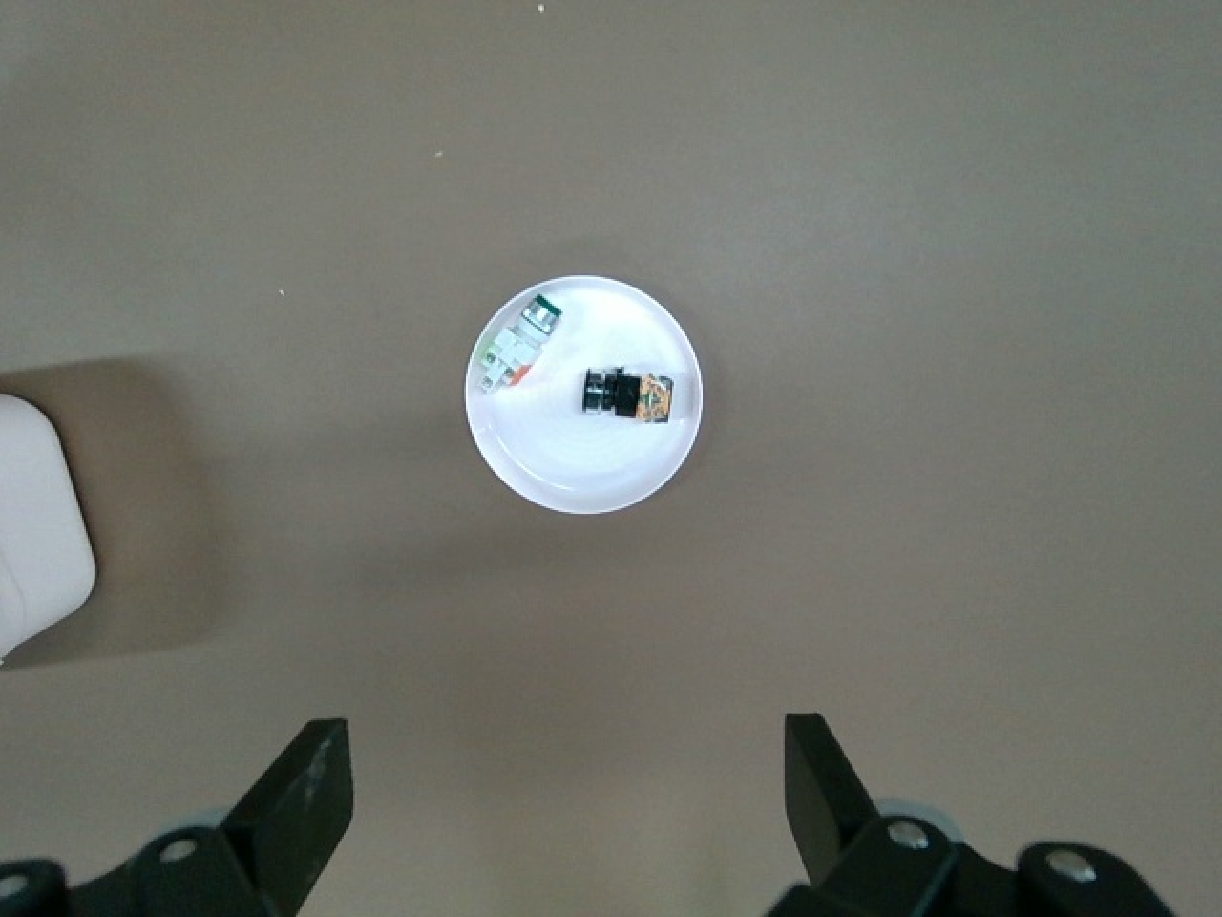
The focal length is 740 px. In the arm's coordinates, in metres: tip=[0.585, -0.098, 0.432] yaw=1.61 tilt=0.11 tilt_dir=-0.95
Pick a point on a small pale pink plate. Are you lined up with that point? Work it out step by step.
Small pale pink plate: pixel (571, 470)
Where the gripper would land: (645, 440)
Gap right in the image ~ -0.060 m
Gap up in the image ~ -0.025 m
Image right, in the arm's axes = (cos(yaw), sin(yaw)) = (cos(1.61), sin(1.61)) = (-0.039, 0.999)
Image up, in the arm's axes = (-sin(yaw), cos(yaw)) = (-0.999, -0.039)
Move = gap right * image right + gap up * image up = -0.060 * (-0.039, 0.999) + (-0.025) * (-0.999, -0.039) = (0.027, -0.059) m
New position = tip + move = (0.585, -0.098) + (0.027, -0.059) = (0.612, -0.157) m
Length of the move = sqrt(0.027**2 + (-0.059)**2) = 0.065 m
Lined up (within 0.02 m)? 0.065 >= 0.02, so no
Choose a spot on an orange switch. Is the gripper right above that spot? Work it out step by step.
Orange switch: pixel (621, 392)
Where the gripper would land: (645, 440)
Gap right in the image ~ -0.017 m
Gap up in the image ~ 0.041 m
Image right, in the arm's axes = (cos(yaw), sin(yaw)) = (cos(1.61), sin(1.61)) = (-0.039, 0.999)
Image up, in the arm's axes = (-sin(yaw), cos(yaw)) = (-0.999, -0.039)
Move = gap right * image right + gap up * image up = -0.017 * (-0.039, 0.999) + 0.041 * (-0.999, -0.039) = (-0.040, -0.019) m
New position = tip + move = (0.585, -0.098) + (-0.040, -0.019) = (0.545, -0.117) m
Length of the move = sqrt((-0.040)**2 + (-0.019)**2) = 0.044 m
Lined up (within 0.02 m)? 0.044 >= 0.02, so no
